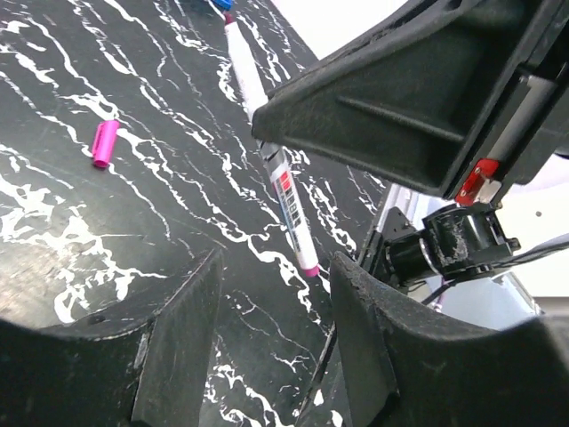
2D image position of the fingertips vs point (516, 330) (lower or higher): higher
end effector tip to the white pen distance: 7.7cm
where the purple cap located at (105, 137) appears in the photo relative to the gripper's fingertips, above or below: above
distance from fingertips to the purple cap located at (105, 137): 20.8cm
